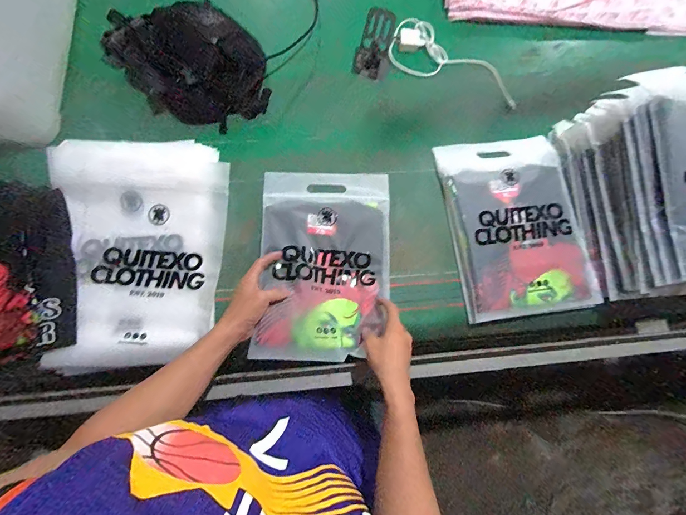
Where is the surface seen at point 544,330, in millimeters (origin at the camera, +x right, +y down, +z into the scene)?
(384, 140, 618)

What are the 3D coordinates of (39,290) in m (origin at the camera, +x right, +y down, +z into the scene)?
(-0.500, 0.054, 0.533)

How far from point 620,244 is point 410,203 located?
14.44 inches

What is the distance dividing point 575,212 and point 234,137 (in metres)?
0.704

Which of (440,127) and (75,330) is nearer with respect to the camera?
(75,330)

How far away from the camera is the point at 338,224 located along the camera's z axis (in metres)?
0.628

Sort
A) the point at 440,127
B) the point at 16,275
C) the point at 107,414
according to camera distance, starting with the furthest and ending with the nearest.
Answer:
the point at 440,127 > the point at 16,275 > the point at 107,414

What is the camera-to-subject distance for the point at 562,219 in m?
0.625

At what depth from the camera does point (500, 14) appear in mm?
744

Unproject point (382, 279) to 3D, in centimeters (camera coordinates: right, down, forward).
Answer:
(7.4, 4.1, 60.2)

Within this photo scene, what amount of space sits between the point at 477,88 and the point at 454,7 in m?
0.213

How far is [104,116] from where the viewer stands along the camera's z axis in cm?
63.9

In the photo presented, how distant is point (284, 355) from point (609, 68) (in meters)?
0.957

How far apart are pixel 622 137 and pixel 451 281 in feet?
1.233

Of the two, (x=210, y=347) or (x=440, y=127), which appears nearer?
(x=210, y=347)

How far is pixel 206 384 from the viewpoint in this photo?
18.55 inches

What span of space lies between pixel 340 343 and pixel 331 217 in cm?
23.4

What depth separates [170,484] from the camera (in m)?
0.245

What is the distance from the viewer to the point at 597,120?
0.599 m

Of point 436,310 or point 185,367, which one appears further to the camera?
point 436,310

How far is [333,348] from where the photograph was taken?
0.568 meters

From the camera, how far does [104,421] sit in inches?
15.71

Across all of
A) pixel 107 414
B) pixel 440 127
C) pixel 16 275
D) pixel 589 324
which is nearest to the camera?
pixel 107 414
